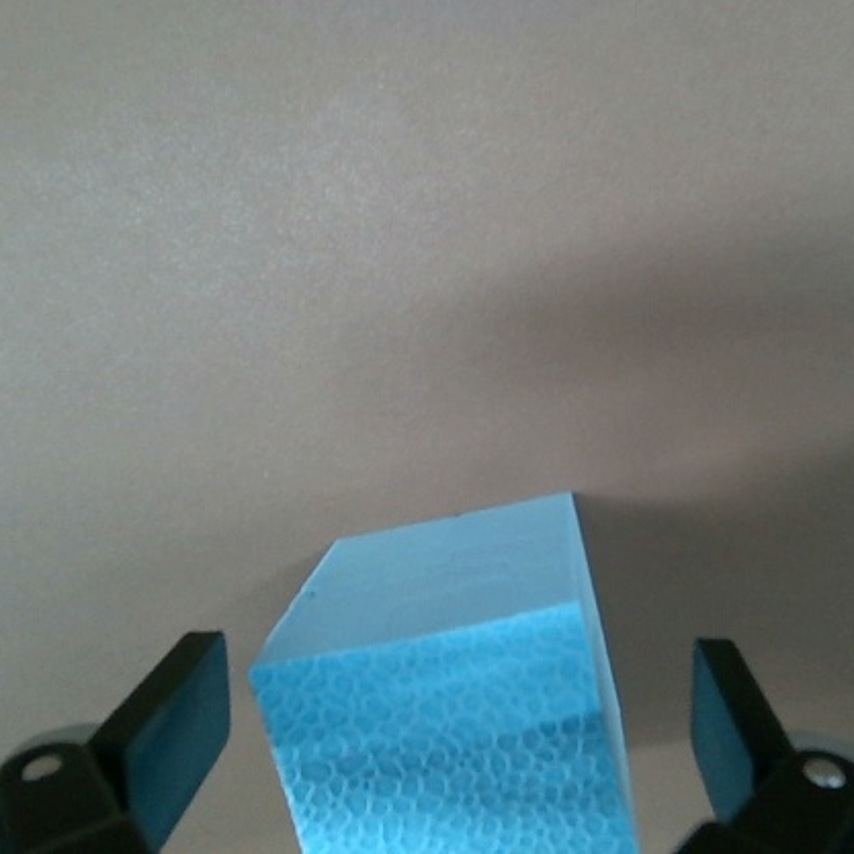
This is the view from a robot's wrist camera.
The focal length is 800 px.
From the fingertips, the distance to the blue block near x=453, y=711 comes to 2.8cm.
